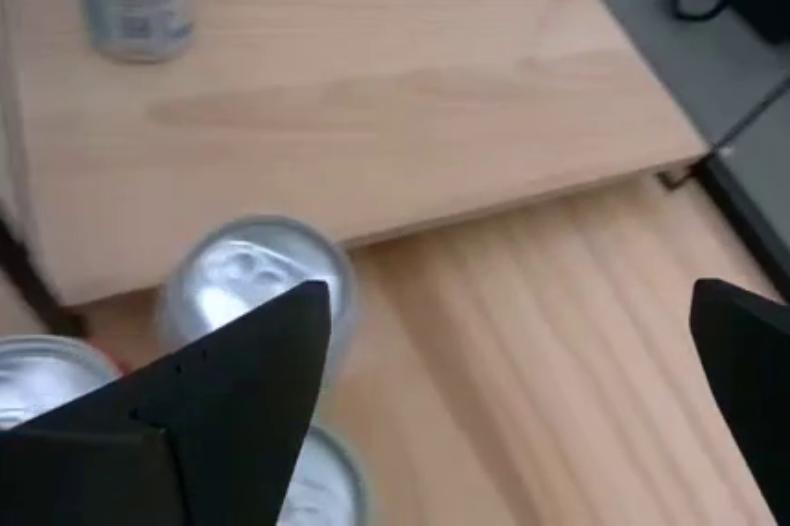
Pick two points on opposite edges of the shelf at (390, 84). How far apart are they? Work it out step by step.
Actual span: about 39.7 cm
Edges: (22, 137), (634, 49)
Apparent span = sqrt((634 - 22)^2 + (137 - 49)^2) = 618 px
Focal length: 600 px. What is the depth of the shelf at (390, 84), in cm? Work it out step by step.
Depth = focal length * actual span / apparent span = 600 * 39.7 / 618 = 38.5 cm
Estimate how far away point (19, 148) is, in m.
0.271
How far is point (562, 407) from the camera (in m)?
0.329
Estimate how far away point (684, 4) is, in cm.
228.1
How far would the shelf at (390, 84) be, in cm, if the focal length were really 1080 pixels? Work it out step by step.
Depth = focal length * actual span / apparent span = 1080 * 39.7 / 618 = 69.4 cm
